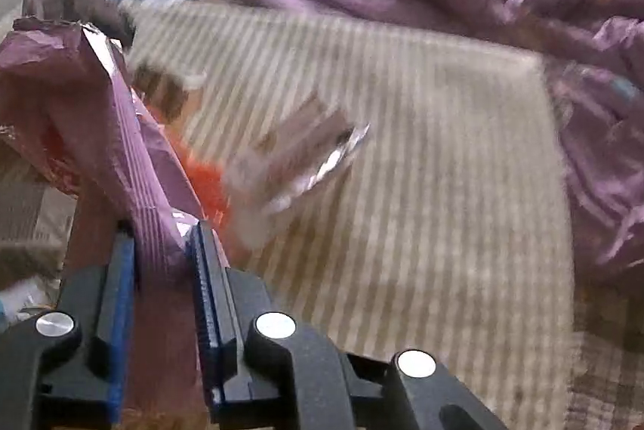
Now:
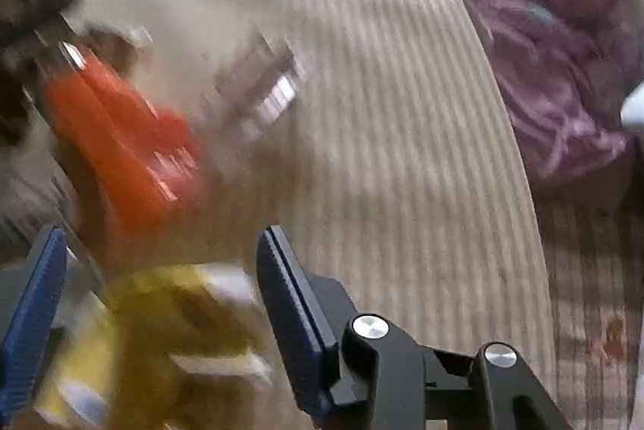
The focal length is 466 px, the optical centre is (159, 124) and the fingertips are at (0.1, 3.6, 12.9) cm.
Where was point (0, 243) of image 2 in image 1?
[18, 271]
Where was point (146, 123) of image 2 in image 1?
[178, 176]
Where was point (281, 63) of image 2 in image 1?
[334, 128]
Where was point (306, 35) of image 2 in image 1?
[371, 97]
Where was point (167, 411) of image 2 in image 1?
out of view
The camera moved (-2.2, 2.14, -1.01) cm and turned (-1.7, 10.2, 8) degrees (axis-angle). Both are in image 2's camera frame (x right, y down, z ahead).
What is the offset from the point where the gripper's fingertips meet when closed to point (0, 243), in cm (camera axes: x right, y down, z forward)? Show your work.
Match in image 1: (18, 271)
Lens distortion: noticeable, but triangulation still works here
Corrected for the turn = (18, 271) rotated by (1.7, -10.2, -8) degrees = (-54, 291)
Shift in x = -54 − 0 = -54 px
Pixels from centre = -54 − 159 = -213 px
Depth = (focal length × move right − pixels from centre × move ahead) ÷ shift = (466 × (-2.2) − (-213) × (-1.01)) ÷ (-54) = (-1025.2 − 215.13) ÷ (-54) = -1240.33 ÷ (-54) = 23.0 cm
Right of the camera ≈ -8.4 cm
Down from the camera ≈ 6.3 cm
Offset = (right, down, depth) − fingertips = (-8.4, 6.3, 23.0) − (0.1, 3.6, 12.9) = (-8.5, 2.7, 10.1) cm
If I closed now, would that point be between the fingertips? no
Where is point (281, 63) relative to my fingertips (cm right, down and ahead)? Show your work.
Match in image 1: (334, 128)
Lens distortion: too large to triangulate
Estimated depth ≈ 26.4 cm
Right of the camera ≈ 7.2 cm
Down from the camera ≈ -3.6 cm
Offset = (right, down, depth) − fingertips = (7.2, -3.6, 26.4) − (0.1, 3.6, 12.9) = (7.1, -7.2, 13.5) cm
If I closed now, would that point be between the fingertips? no
